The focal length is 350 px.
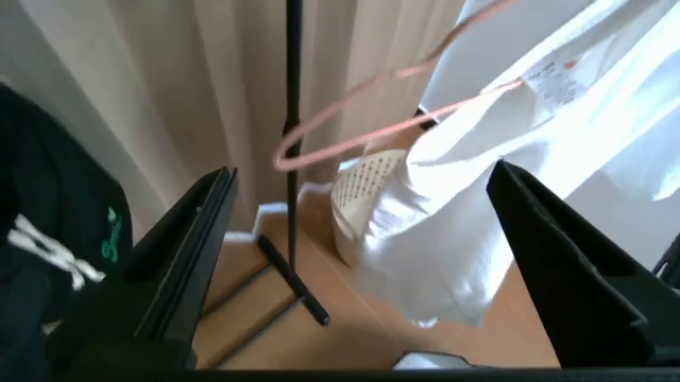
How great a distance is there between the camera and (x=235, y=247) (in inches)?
50.36

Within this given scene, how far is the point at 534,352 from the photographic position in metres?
1.180

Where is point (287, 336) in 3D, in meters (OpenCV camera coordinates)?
(-0.160, 0.474, 1.131)

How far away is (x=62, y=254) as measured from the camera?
0.391 meters

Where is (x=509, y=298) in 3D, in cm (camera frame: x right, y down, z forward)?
(64.9, 39.6, 128.0)

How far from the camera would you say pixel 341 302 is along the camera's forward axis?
121.0 centimetres

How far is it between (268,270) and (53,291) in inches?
35.23

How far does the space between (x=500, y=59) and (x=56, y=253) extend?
131.7 cm

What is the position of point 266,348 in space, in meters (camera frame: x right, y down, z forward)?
(-0.225, 0.502, 1.106)

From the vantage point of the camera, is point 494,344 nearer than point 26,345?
No

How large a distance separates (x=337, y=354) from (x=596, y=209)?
109.5 cm

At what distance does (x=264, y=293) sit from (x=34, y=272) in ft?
2.992

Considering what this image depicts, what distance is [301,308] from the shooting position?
3.891 ft

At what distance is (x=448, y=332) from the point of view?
1185 mm

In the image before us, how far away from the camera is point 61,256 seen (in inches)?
15.27

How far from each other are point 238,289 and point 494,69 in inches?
47.33

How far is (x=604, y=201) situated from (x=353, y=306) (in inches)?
39.11

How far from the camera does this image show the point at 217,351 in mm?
1090

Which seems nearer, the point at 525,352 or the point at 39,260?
the point at 39,260

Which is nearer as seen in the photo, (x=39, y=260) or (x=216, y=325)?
(x=39, y=260)

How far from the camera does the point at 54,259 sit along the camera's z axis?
37.2 centimetres
